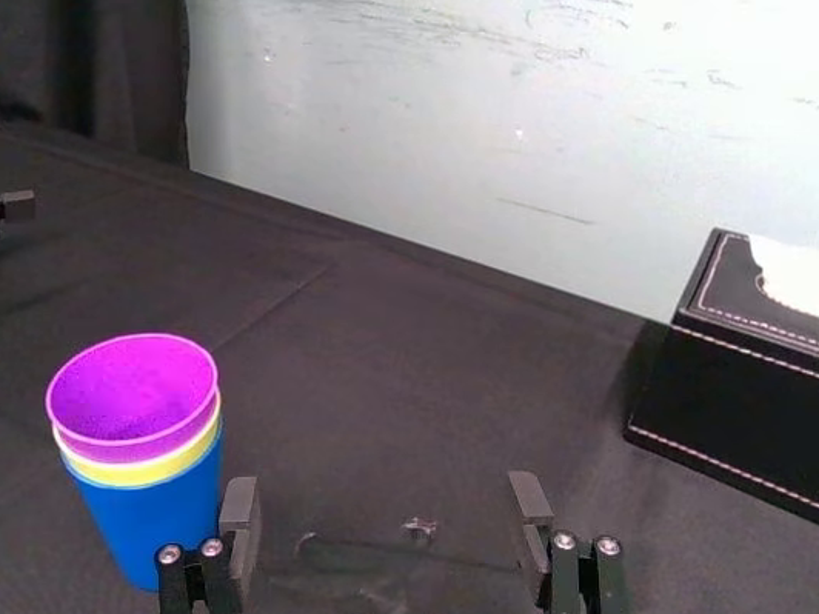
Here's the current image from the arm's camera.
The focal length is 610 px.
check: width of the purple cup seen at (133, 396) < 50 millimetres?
No.

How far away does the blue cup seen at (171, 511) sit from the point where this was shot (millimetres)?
Depth: 236 millimetres.

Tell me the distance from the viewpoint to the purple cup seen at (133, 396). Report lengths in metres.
The depth is 0.27 metres.

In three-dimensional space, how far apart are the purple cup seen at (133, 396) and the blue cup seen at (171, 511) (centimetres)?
About 6 centimetres, straight-line.

